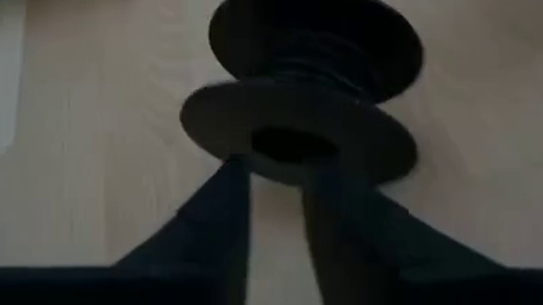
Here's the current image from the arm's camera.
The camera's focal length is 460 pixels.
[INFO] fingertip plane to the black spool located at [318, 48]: 2.3 centimetres.
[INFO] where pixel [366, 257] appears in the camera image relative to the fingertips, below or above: Below.
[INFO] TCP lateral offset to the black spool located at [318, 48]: 1.2 centimetres to the right.
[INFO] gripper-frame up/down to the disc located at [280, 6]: 3.4 centimetres up.
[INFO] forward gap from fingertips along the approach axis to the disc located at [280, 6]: 2.8 centimetres.
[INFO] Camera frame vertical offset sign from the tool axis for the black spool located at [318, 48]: Up.
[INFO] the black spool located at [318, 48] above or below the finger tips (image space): Above.
